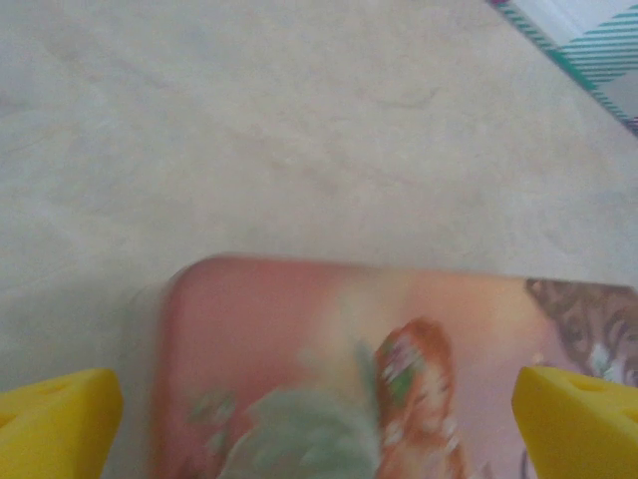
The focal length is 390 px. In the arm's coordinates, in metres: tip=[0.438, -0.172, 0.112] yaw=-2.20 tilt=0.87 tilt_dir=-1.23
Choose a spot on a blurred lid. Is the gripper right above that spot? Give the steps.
Blurred lid: at (299, 339)
Where the gripper would land: (312, 388)
Gap right in the image ≈ -0.003 m
Gap up in the image ≈ 0.011 m
Image right, in the arm's axes = (cos(yaw), sin(yaw)) = (cos(-2.20), sin(-2.20)) = (-0.589, -0.808)
Image up, in the arm's axes = (-sin(yaw), cos(yaw)) = (0.808, -0.589)
Move = gap right · image right + gap up · image up = -0.003 · (-0.589, -0.808) + 0.011 · (0.808, -0.589) = (0.011, -0.004) m
Goal = tip + move = (0.438, -0.172) + (0.011, -0.004) = (0.449, -0.176) m
Distance to move = √(0.011² + (-0.004)²) = 0.012 m
Lined up (within 0.02 m)? 0.012 < 0.02, so yes
